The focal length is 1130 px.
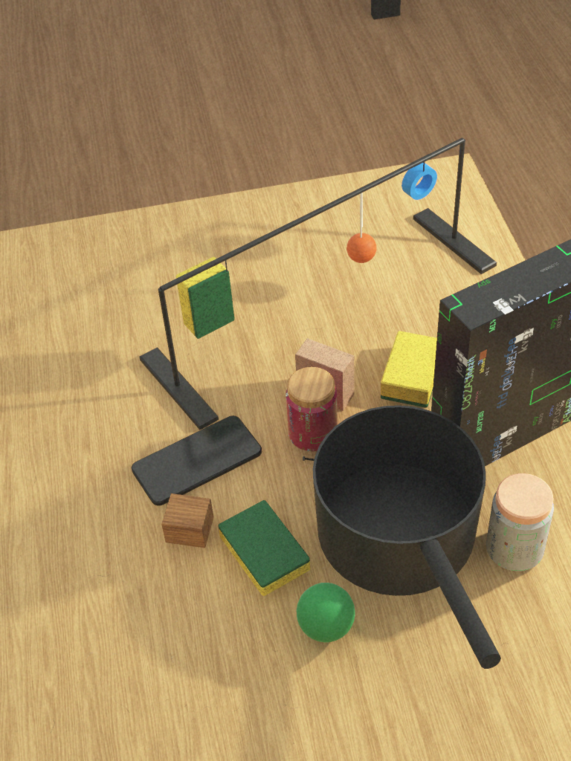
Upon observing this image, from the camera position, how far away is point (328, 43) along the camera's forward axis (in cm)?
381.4

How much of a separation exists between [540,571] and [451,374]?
0.857ft

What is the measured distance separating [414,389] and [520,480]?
0.814ft

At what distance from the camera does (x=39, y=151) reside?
3486mm

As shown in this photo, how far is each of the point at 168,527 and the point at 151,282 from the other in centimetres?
47.6

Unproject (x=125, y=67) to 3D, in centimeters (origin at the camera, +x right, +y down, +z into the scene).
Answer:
(-53.3, -104.3, 377.3)

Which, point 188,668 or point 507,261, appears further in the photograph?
point 507,261

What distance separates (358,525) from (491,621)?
0.654 feet

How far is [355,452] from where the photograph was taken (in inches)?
55.96

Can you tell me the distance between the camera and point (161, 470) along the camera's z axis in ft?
4.809

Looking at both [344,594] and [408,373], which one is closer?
[344,594]

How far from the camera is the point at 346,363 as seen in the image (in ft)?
4.856

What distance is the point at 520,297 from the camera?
1.264 m

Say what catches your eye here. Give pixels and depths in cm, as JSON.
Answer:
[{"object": "block", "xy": [187, 520], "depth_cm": 137.0}, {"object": "sponge", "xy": [264, 548], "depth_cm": 135.9}]

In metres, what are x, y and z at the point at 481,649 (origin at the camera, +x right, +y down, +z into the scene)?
(0.195, 0.268, 1.129)

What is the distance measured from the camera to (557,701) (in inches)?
48.80

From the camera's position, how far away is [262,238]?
4.838 feet

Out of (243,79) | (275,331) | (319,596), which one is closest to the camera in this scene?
(319,596)
